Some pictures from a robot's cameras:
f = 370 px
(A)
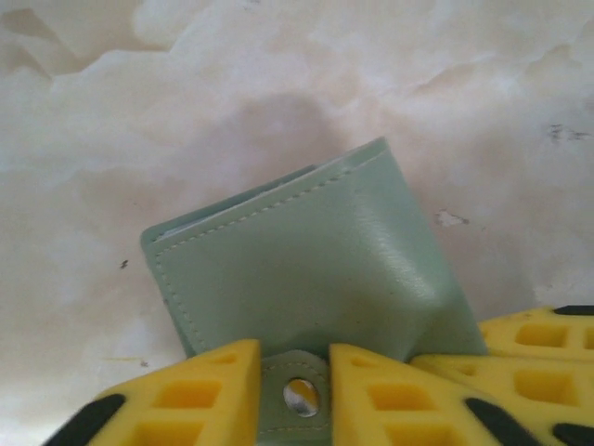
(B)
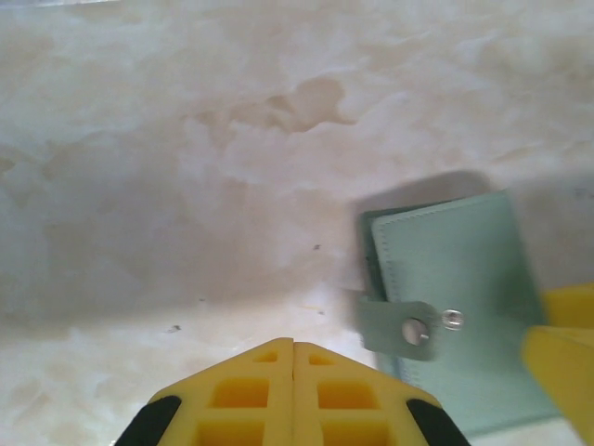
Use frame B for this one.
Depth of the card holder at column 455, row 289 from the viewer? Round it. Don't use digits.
sixteen centimetres
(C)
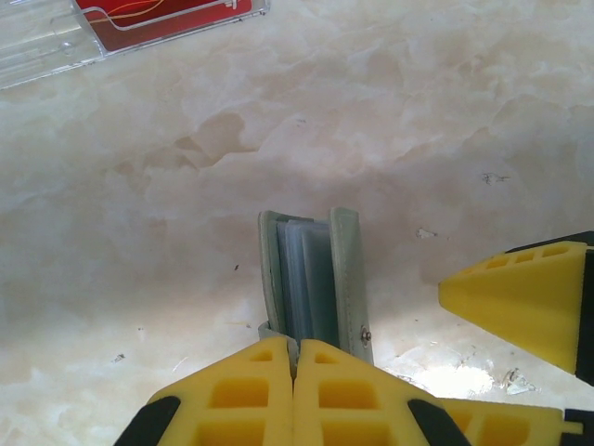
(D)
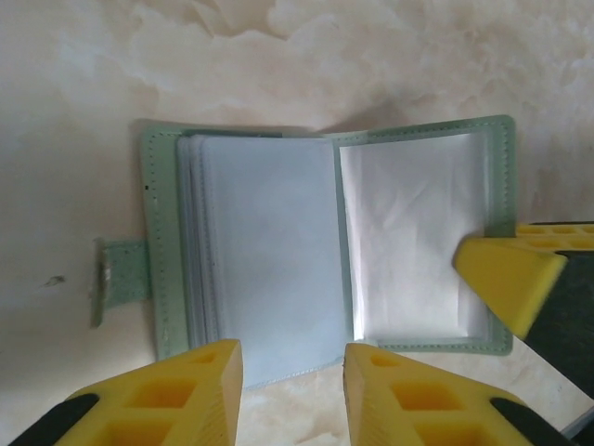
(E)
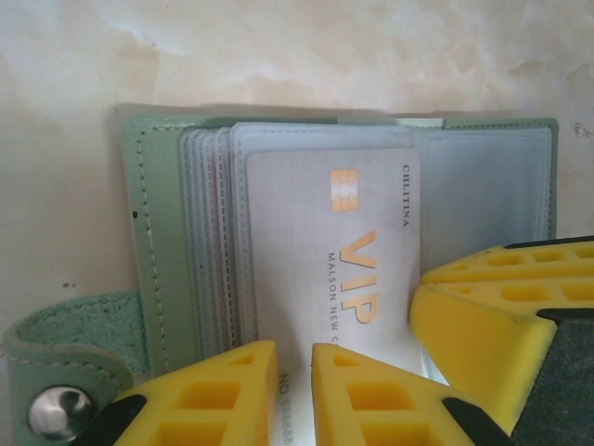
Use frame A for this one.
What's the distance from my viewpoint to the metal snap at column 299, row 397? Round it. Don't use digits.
nine centimetres
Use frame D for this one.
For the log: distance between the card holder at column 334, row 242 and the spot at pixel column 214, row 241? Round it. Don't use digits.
five centimetres
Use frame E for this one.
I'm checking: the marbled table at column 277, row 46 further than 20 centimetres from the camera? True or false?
false
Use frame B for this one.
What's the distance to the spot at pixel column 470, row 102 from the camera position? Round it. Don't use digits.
twenty centimetres
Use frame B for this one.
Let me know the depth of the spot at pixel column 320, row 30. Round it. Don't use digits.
nineteen centimetres
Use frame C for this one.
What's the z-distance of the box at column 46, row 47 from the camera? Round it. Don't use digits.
twenty centimetres
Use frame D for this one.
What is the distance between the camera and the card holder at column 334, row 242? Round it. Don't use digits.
sixteen centimetres
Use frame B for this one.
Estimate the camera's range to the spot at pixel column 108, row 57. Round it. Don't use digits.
seventeen centimetres
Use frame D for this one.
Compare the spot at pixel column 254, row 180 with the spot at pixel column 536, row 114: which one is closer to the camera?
the spot at pixel column 254, row 180
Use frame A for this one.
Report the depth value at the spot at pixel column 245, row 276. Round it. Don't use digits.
nine centimetres
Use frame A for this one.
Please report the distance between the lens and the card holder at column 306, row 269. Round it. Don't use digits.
nine centimetres
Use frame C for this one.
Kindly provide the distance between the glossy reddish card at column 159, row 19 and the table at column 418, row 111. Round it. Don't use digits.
fifteen centimetres
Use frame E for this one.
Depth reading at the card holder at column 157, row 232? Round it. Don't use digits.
nine centimetres
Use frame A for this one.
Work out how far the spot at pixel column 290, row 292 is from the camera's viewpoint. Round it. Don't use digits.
nine centimetres
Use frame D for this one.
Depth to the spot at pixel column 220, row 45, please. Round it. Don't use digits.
fifteen centimetres
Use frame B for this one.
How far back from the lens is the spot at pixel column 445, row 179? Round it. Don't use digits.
nineteen centimetres
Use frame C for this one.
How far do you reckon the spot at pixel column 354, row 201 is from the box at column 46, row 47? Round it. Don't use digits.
nineteen centimetres
